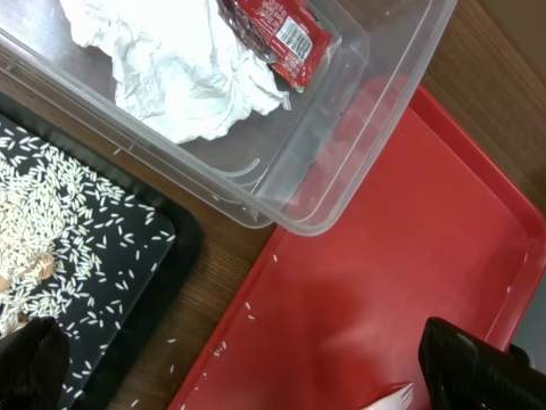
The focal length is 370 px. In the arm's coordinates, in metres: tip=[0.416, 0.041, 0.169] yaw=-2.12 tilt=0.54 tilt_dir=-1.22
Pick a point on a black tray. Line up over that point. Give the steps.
Black tray: pixel (173, 255)
Spot straight below the gripper: (155, 242)
Gap right in the image ≈ 0.013 m
Gap up in the image ≈ -0.010 m
Image right, in the arm's axes = (cos(yaw), sin(yaw)) = (cos(-2.12), sin(-2.12)) = (-0.522, -0.853)
Image up, in the arm's axes = (-sin(yaw), cos(yaw)) = (0.853, -0.522)
Move = gap right × image right + gap up × image up = 0.013 × (-0.522, -0.853) + (-0.010) × (0.853, -0.522) = (-0.015, -0.006) m
New position = tip + move = (0.416, 0.041) + (-0.015, -0.006) = (0.401, 0.035) m
Length of the move = √((-0.015)² + (-0.006)²) = 0.016 m
Lined up to begin with (within 0.02 m)? 0.016 < 0.02, so yes
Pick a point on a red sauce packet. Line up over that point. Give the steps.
Red sauce packet: pixel (297, 39)
Spot straight below the gripper: (155, 242)
Gap right in the image ≈ 0.099 m
Gap up in the image ≈ 0.150 m
Image right, in the arm's axes = (cos(yaw), sin(yaw)) = (cos(-2.12), sin(-2.12)) = (-0.522, -0.853)
Image up, in the arm's axes = (-sin(yaw), cos(yaw)) = (0.853, -0.522)
Move = gap right × image right + gap up × image up = 0.099 × (-0.522, -0.853) + 0.150 × (0.853, -0.522) = (0.076, -0.163) m
New position = tip + move = (0.416, 0.041) + (0.076, -0.163) = (0.492, -0.122) m
Length of the move = √(0.076² + (-0.163)²) = 0.180 m
Lined up to begin with (within 0.02 m)? 0.180 ≥ 0.02, so no
